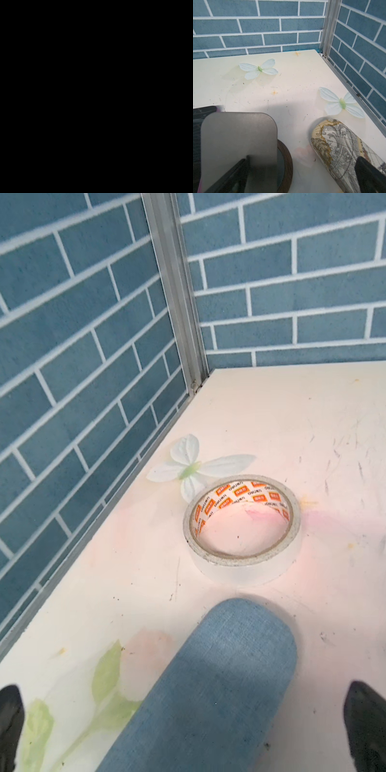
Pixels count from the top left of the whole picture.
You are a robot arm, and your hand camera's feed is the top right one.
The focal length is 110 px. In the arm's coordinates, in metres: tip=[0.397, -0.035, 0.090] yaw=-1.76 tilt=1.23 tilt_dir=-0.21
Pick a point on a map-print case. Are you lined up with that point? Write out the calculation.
Map-print case: pixel (343, 146)
Spot straight below the gripper: (296, 181)
Error right in the picture ≈ 0.064 m
Error up in the picture ≈ 0.032 m
Picture right, in the arm's axes = (cos(yaw), sin(yaw)) = (cos(-1.76), sin(-1.76)) = (-0.188, -0.982)
Picture up, in the arm's axes = (-sin(yaw), cos(yaw)) = (0.982, -0.188)
Move = error right · picture right + error up · picture up = 0.064 · (-0.188, -0.982) + 0.032 · (0.982, -0.188) = (0.019, -0.069) m
New position = tip + move = (0.397, -0.035) + (0.019, -0.069) = (0.416, -0.104) m
Length of the move = √(0.019² + (-0.069)²) = 0.072 m
Lined up (within 0.02 m)? 0.072 ≥ 0.02, so no
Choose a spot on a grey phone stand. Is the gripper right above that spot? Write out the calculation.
Grey phone stand: pixel (239, 136)
Spot straight below the gripper: (296, 181)
Error right in the picture ≈ -0.054 m
Error up in the picture ≈ 0.017 m
Picture right, in the arm's axes = (cos(yaw), sin(yaw)) = (cos(-1.76), sin(-1.76)) = (-0.188, -0.982)
Picture up, in the arm's axes = (-sin(yaw), cos(yaw)) = (0.982, -0.188)
Move = error right · picture right + error up · picture up = -0.054 · (-0.188, -0.982) + 0.017 · (0.982, -0.188) = (0.027, 0.050) m
New position = tip + move = (0.397, -0.035) + (0.027, 0.050) = (0.424, 0.015) m
Length of the move = √(0.027² + 0.050²) = 0.057 m
Lined up (within 0.02 m)? 0.057 ≥ 0.02, so no
